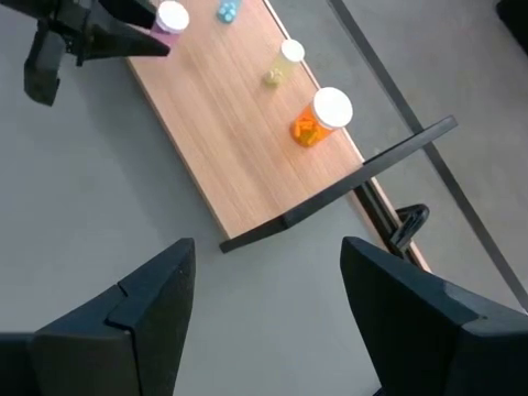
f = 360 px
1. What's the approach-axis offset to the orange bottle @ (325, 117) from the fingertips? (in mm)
270 mm.
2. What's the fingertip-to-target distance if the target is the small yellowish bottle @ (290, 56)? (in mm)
314 mm.
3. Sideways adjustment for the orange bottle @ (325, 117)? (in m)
0.073 m to the right.
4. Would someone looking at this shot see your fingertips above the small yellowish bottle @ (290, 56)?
No.
